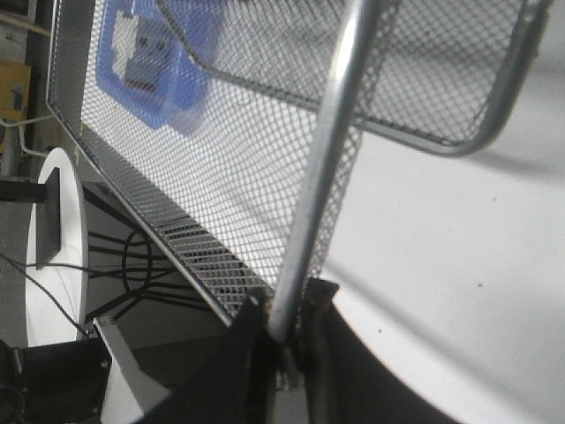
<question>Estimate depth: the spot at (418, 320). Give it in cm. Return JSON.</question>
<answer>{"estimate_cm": 21.1}</answer>
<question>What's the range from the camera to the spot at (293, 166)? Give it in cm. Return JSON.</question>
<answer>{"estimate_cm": 29.0}</answer>
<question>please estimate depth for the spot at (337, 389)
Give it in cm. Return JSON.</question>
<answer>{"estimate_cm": 6.9}</answer>
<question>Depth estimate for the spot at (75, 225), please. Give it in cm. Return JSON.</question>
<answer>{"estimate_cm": 91.2}</answer>
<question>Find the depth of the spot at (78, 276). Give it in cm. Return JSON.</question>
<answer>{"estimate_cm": 86.5}</answer>
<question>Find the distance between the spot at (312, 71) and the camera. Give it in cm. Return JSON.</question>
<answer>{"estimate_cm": 27.6}</answer>
